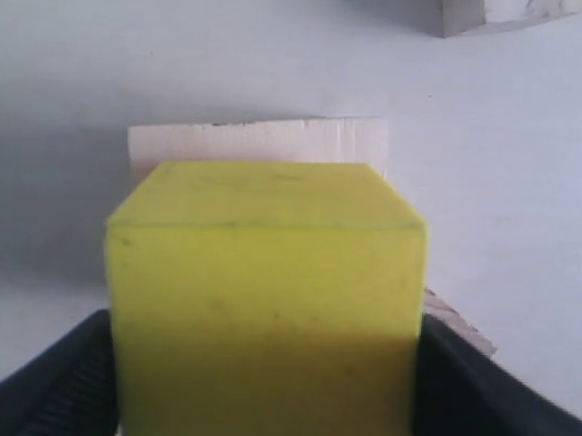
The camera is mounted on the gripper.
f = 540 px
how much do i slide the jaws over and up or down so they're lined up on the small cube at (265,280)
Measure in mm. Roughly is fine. 2 mm left, 26 mm up
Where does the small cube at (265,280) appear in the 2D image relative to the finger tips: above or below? above
